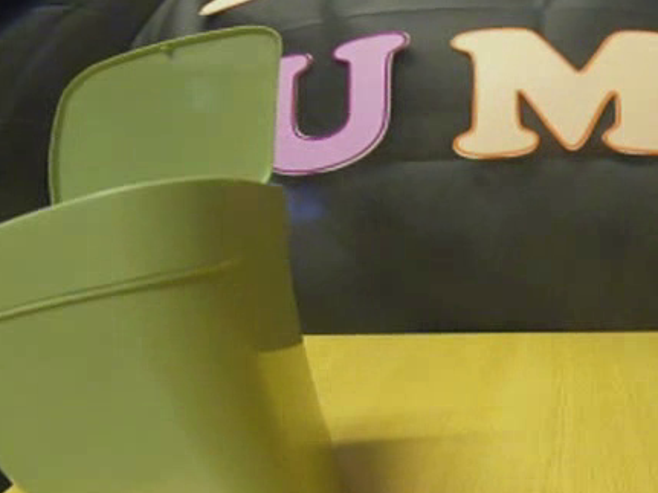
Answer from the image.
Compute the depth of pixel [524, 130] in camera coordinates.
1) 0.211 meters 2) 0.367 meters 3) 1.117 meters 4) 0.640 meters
4)
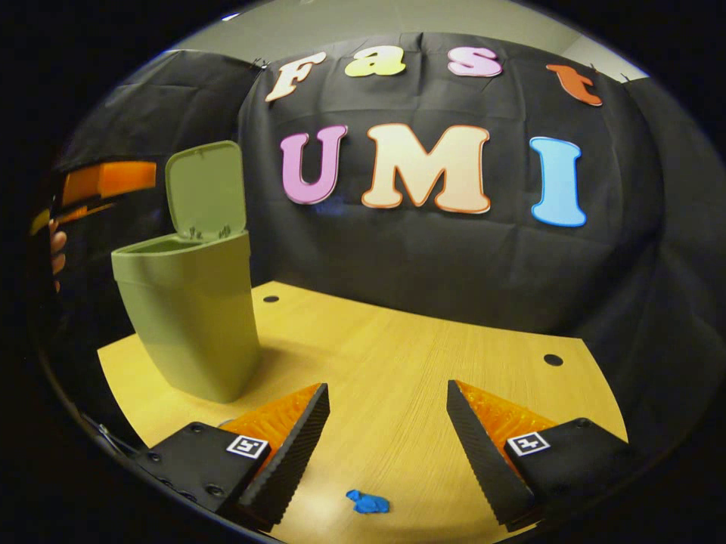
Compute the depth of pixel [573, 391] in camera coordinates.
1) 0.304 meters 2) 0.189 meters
1)
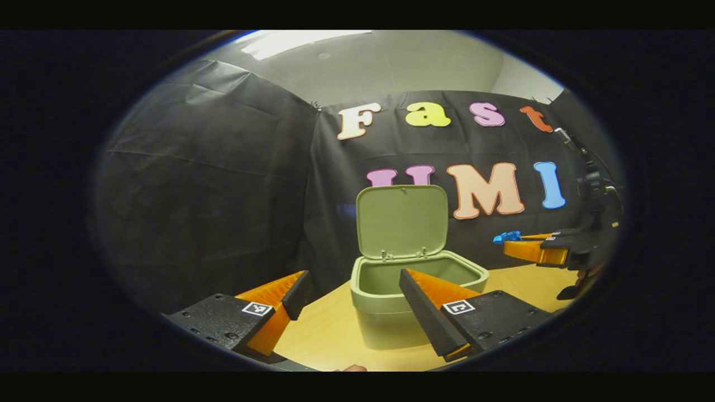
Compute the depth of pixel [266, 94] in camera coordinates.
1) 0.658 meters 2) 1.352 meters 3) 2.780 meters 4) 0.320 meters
1)
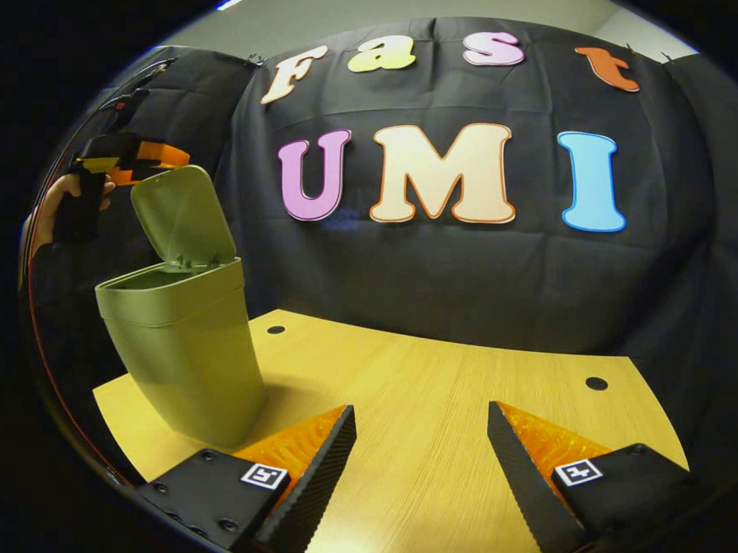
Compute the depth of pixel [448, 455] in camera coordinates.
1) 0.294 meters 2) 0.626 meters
1)
